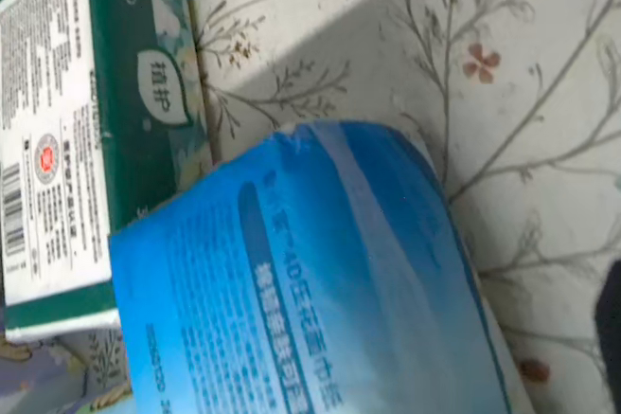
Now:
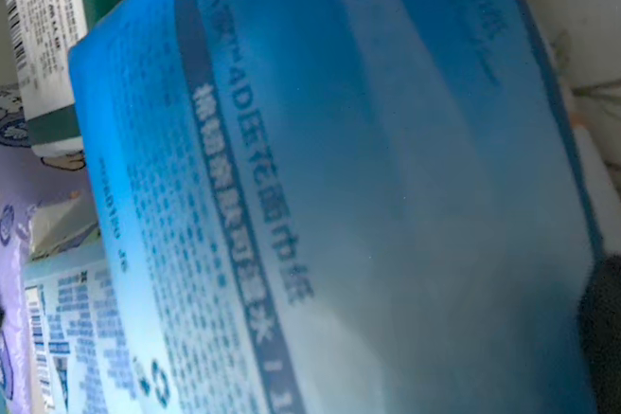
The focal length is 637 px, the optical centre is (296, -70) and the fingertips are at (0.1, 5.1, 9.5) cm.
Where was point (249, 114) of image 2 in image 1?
[298, 283]
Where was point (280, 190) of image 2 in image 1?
[320, 334]
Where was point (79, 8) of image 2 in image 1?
[102, 201]
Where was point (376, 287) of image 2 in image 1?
[381, 395]
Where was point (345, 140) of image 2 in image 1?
[357, 301]
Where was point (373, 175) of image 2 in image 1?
[374, 325]
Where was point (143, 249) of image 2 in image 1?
[192, 394]
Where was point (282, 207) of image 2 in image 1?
[321, 345]
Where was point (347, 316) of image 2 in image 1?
out of view
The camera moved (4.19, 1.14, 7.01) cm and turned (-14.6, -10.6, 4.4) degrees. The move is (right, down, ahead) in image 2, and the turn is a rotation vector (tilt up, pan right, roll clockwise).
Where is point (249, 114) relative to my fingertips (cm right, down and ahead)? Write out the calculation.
Same point in image 1: (298, 283)
Lens distortion: small
Corrected for the turn = (298, 283) rotated by (14.6, 10.6, -4.4) degrees = (431, 93)
Shift in x = 431 - 249 = 182 px
Pixels from centre = 431 - 296 = 135 px
Depth = (focal length * move right - pixels from centre * move ahead) / shift = (637 * 4.19 - 135 * 7.01) / 182 = (2669.03 - 946.35) / 182 = 1722.68 / 182 = 9.5 cm
Right of the camera ≈ -0.7 cm
Down from the camera ≈ 2.5 cm
Offset = (right, down, depth) - fingertips = (-0.7, 2.5, 9.5) - (0.1, 5.1, 9.5) = (-0.8, -2.6, 0.0) cm
Between the fingers? no
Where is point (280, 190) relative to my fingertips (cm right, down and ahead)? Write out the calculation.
Same point in image 1: (320, 334)
Lens distortion: small
Corrected for the turn = (320, 334) rotated by (14.6, 10.6, -4.4) degrees = (454, 135)
Shift in x = 454 - 280 = 174 px
Pixels from centre = 454 - 296 = 158 px
Depth = (focal length * move right - pixels from centre * move ahead) / shift = (637 * 4.19 - 158 * 7.01) / 174 = (2669.03 - 1107.58) / 174 = 1561.45 / 174 = 9.0 cm
Right of the camera ≈ -0.2 cm
Down from the camera ≈ 3.4 cm
Offset = (right, down, depth) - fingertips = (-0.2, 3.4, 9.0) - (0.1, 5.1, 9.5) = (-0.3, -1.7, -0.5) cm
Between the fingers? maybe
